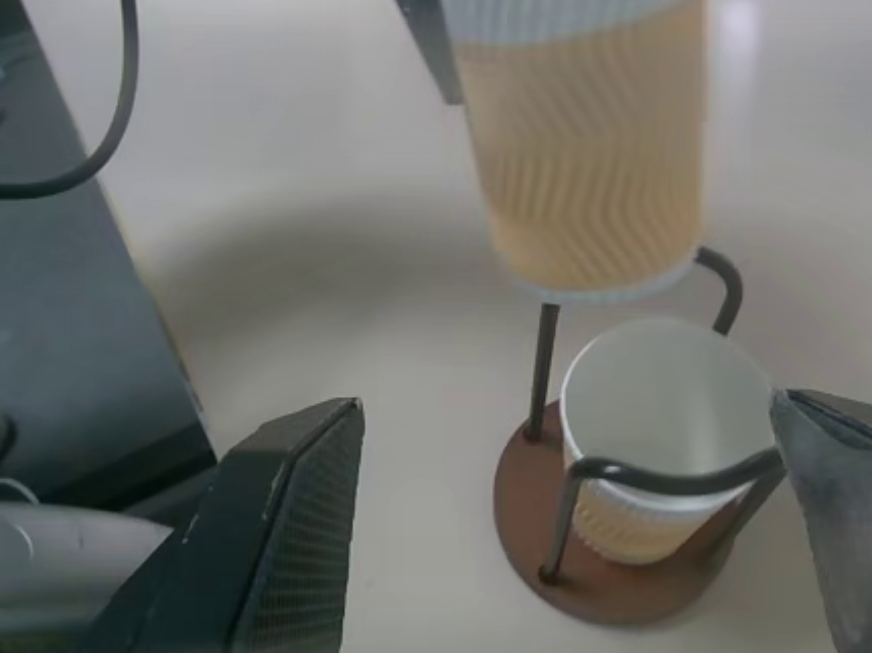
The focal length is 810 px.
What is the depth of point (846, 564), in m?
0.083
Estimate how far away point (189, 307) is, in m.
0.392
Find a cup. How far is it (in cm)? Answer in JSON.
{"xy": [572, 9], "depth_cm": 16.2}
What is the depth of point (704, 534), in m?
0.333
